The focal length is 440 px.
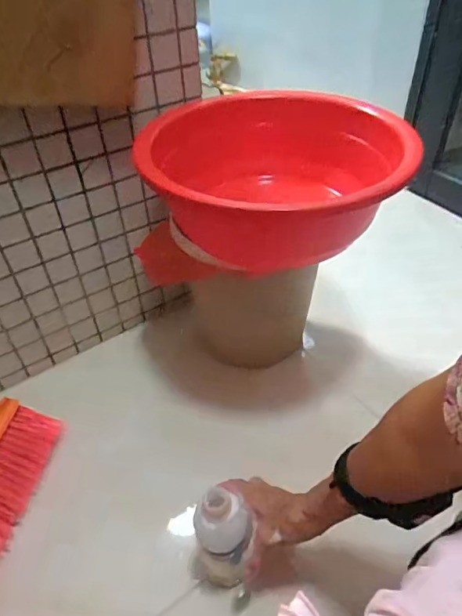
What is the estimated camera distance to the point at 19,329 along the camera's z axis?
31.18 inches

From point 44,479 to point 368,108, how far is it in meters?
0.767

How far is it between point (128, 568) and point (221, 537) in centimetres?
19.6

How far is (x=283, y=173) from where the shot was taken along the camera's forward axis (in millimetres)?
763

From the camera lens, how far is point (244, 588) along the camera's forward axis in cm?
58.6

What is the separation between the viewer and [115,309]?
0.904 metres

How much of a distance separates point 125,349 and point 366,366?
0.465m

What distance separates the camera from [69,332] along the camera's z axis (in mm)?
859

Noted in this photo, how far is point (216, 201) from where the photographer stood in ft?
1.624

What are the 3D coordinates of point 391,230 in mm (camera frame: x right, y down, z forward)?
(405, -194, 1114)

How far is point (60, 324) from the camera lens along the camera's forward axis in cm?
83.6

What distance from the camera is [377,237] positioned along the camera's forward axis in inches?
43.23

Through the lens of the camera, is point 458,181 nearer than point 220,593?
No

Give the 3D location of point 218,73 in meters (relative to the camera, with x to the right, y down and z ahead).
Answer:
(-0.062, -1.118, 2.112)

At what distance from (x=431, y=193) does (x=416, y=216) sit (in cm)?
8.4

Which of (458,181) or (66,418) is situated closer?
(66,418)

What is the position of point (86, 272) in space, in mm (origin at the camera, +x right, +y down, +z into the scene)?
(-264, -65, 808)

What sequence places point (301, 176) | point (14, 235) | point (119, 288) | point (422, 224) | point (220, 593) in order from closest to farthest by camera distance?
point (220, 593)
point (14, 235)
point (301, 176)
point (119, 288)
point (422, 224)

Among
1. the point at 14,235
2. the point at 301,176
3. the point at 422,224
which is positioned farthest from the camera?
the point at 422,224

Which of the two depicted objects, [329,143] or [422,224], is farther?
[422,224]

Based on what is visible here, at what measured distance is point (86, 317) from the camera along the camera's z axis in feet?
2.843

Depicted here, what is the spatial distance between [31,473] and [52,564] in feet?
0.461

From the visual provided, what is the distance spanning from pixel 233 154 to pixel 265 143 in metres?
0.058
